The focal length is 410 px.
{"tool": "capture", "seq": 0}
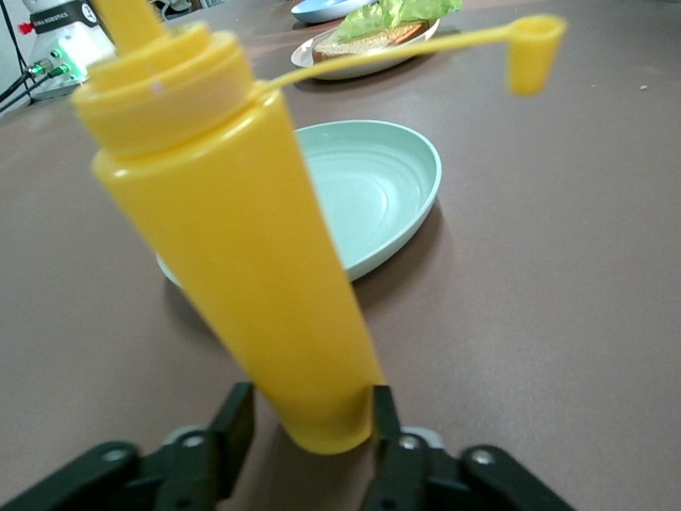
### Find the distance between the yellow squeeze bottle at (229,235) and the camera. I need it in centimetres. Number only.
9.8

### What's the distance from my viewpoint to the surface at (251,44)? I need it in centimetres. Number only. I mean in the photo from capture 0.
79.4

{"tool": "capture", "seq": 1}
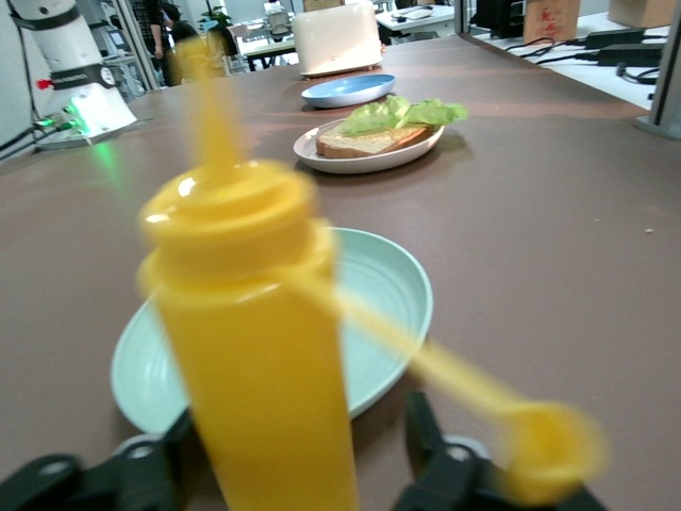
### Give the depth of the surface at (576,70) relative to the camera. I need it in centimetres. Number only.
75.6

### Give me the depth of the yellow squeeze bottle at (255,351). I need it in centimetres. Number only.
9.7

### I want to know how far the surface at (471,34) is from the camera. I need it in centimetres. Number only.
137.9

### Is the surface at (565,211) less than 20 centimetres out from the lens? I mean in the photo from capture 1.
No.

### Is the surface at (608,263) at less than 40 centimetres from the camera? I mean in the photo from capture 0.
Yes.

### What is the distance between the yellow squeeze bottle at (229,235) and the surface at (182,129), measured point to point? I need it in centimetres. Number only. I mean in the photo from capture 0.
2.6

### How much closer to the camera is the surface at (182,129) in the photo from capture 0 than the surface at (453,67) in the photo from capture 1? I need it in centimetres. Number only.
87.0

